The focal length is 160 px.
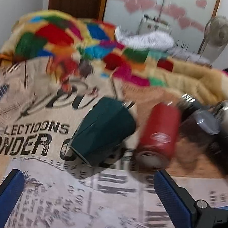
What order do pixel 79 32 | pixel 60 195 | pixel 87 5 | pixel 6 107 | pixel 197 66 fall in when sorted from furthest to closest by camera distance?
pixel 87 5
pixel 79 32
pixel 197 66
pixel 6 107
pixel 60 195

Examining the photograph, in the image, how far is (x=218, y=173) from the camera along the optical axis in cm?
25.6

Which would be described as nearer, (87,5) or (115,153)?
(115,153)

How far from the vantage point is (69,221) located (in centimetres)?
15.2

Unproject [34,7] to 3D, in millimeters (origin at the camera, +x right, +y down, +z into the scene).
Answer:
(-1089, -1639, 1706)

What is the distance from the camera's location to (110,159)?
0.755 feet

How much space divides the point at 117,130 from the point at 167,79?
522 millimetres

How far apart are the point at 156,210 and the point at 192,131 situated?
0.135 meters

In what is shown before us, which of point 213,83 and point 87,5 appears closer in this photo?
point 213,83

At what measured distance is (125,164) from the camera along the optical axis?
0.230m

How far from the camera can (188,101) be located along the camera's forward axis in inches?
11.68

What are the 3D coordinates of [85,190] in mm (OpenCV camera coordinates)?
(-35, 102, 188)

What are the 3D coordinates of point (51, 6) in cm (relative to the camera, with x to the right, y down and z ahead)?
(-94.7, -185.3, 199.9)

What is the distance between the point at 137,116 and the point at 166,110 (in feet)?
0.232

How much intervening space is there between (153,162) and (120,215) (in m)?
0.085

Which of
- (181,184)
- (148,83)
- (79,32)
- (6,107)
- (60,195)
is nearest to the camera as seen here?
(60,195)

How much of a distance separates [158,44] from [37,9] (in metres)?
2.112

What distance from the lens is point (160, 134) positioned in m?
0.209

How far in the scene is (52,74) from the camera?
44.7 centimetres

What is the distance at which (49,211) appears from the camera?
155 mm

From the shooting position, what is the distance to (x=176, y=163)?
0.822 ft

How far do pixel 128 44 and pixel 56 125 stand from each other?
0.754 meters

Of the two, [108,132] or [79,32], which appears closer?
[108,132]
